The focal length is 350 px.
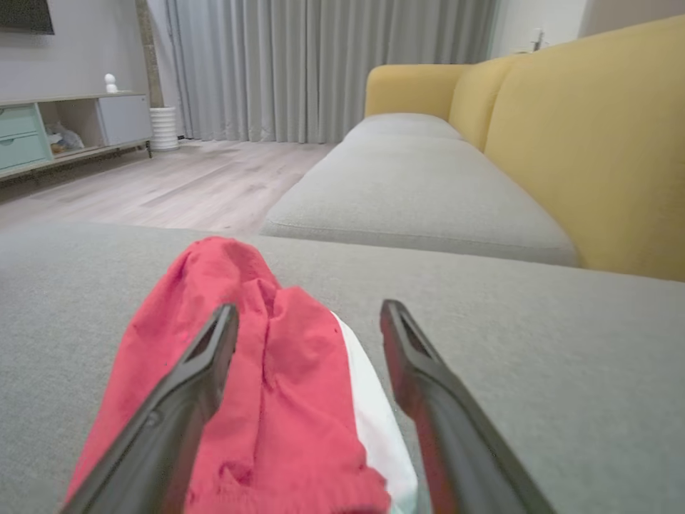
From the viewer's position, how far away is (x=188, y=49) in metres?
3.454

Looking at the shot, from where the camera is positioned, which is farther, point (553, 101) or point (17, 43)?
point (17, 43)

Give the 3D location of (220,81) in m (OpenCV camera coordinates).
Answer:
(-1.222, -1.754, 3.535)

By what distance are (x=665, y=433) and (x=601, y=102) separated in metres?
0.642

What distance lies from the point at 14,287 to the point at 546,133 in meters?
1.038

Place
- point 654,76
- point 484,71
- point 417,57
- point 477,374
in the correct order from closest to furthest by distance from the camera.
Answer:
1. point 477,374
2. point 654,76
3. point 484,71
4. point 417,57

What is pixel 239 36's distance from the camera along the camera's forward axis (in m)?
3.366

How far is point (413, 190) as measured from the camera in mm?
717

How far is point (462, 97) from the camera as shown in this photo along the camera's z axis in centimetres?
216.2

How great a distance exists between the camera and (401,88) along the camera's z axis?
261.6 cm

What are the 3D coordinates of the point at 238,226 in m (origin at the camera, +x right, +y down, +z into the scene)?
(-0.453, -0.133, 1.517)

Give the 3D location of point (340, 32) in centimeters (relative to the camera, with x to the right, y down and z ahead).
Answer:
(-2.4, -197.9, 326.7)

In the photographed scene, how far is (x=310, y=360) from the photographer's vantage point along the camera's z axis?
22.3 cm

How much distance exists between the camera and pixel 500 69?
4.837 ft

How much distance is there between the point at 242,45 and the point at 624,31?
343.9 cm

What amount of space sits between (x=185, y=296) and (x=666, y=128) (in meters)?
0.630

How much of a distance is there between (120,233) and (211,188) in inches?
68.16

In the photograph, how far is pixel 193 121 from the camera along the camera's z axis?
3709 mm

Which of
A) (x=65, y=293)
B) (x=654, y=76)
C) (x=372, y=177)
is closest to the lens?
(x=65, y=293)

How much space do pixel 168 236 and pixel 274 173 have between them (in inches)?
80.40

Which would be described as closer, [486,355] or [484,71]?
[486,355]

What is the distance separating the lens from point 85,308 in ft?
0.923
